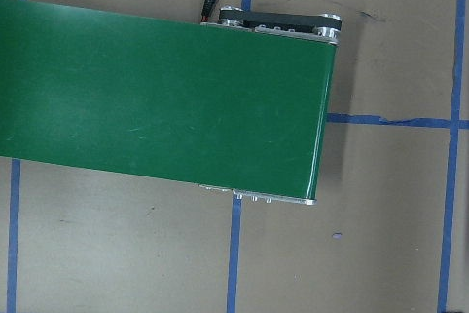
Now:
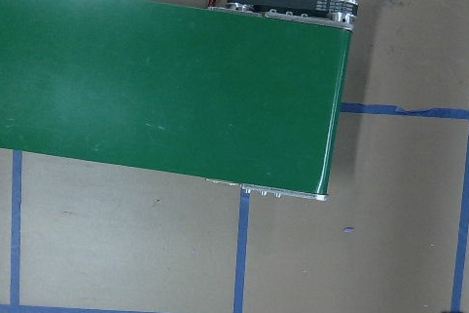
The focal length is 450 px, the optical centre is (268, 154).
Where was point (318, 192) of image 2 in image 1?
[307, 197]
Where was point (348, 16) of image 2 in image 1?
[333, 30]
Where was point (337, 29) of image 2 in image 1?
[322, 43]
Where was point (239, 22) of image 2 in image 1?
[230, 37]
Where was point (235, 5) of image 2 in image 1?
[227, 21]
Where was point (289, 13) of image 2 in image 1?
[277, 28]
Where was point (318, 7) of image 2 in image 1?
[304, 23]
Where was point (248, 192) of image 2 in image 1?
[240, 198]
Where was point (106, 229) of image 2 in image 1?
[102, 237]
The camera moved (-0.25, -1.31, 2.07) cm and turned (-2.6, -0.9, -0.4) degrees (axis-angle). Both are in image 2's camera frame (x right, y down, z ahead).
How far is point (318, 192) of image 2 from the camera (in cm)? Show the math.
Match in image 1: (307, 197)
Lens distortion: small
Without the rotation = (307, 197) rotated by (2.6, 0.9, 0.4) degrees = (314, 177)
Shift in y = 177 - 192 = -15 px
Pixels from centre = 177 - 154 = 23 px
Depth = (focal length × move down - pixels from centre × move ahead) / shift = (450 × (-1.31) - 23 × 2.07) / (-15) = (-589.5 - 47.61) / (-15) = -637.11 / (-15) = 42.5 cm
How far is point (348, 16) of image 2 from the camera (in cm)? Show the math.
Match in image 1: (333, 30)
Lens distortion: small
Without the rotation = (333, 30) rotated by (2.6, 0.9, 0.4) degrees = (342, 8)
Shift in y = 8 - 16 = -8 px, too small to triangulate
Depth ≈ 40.7 cm
